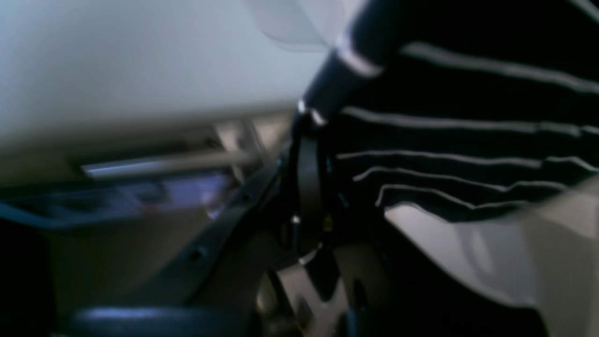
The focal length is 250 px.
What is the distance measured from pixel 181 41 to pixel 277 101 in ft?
0.45

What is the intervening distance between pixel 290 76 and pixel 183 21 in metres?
0.15

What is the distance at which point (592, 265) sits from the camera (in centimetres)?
19.3

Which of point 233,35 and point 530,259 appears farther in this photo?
point 233,35

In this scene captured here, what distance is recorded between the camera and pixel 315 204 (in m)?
0.09

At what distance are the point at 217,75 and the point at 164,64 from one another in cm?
5.7

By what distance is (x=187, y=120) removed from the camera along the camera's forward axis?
261 millimetres

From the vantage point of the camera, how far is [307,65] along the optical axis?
13.48 inches

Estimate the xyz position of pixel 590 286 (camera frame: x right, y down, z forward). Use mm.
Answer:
(228, 92, 196)

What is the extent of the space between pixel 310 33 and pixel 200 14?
0.16m

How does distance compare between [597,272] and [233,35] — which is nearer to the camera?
[597,272]

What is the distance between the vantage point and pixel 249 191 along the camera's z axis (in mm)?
86

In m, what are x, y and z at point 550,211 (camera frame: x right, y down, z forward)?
(0.200, 0.033, 0.204)

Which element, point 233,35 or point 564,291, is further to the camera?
point 233,35

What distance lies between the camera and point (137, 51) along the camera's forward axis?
0.28 meters

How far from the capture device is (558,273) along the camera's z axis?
0.701 feet

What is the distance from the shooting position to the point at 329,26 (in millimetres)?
373

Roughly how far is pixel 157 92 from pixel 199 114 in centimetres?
4.9

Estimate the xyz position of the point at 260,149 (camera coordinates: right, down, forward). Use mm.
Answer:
(-129, -65, 750)

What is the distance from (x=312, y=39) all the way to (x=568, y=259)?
1.250ft

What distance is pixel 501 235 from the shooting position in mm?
243
